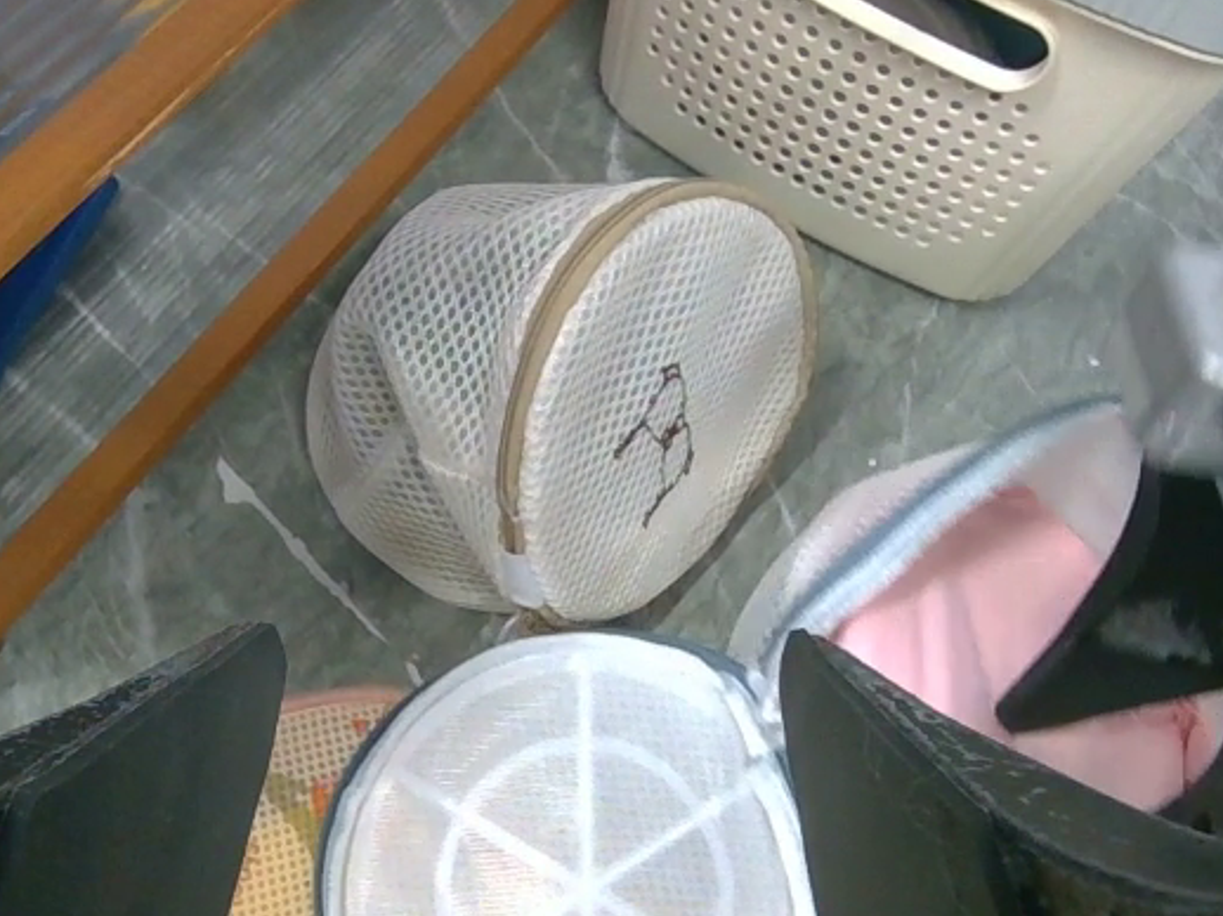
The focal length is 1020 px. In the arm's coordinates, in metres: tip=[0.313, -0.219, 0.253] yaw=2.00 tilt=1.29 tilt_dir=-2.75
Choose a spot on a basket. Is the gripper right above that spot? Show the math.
Basket: pixel (931, 105)
Going straight down, the gripper lands at: (482, 814)
Offset right in the picture ≈ 0.158 m
Offset up in the picture ≈ 0.259 m
Picture right, in the arm's axes = (cos(yaw), sin(yaw)) = (cos(2.00), sin(2.00)) = (-0.416, 0.909)
Picture up, in the arm's axes = (-sin(yaw), cos(yaw)) = (-0.909, -0.416)
Move = offset right × picture right + offset up × picture up = 0.158 × (-0.416, 0.909) + 0.259 × (-0.909, -0.416) = (-0.301, 0.036) m
New position = tip + move = (0.313, -0.219) + (-0.301, 0.036) = (0.012, -0.183) m
Length of the move = √((-0.301)² + 0.036²) = 0.303 m
Lined up (within 0.02 m)? 0.303 ≥ 0.02, so no
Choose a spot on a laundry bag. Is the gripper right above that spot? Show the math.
Laundry bag: pixel (563, 369)
Going straight down, the gripper lands at: (482, 814)
Offset right in the picture ≈ 0.015 m
Offset up in the picture ≈ 0.113 m
Picture right, in the arm's axes = (cos(yaw), sin(yaw)) = (cos(2.00), sin(2.00)) = (-0.416, 0.909)
Picture up, in the arm's axes = (-sin(yaw), cos(yaw)) = (-0.909, -0.416)
Move = offset right × picture right + offset up × picture up = 0.015 × (-0.416, 0.909) + 0.113 × (-0.909, -0.416) = (-0.109, -0.033) m
New position = tip + move = (0.313, -0.219) + (-0.109, -0.033) = (0.204, -0.252) m
Length of the move = √((-0.109)² + (-0.033)²) = 0.114 m
Lined up (within 0.02 m)? 0.114 ≥ 0.02, so no
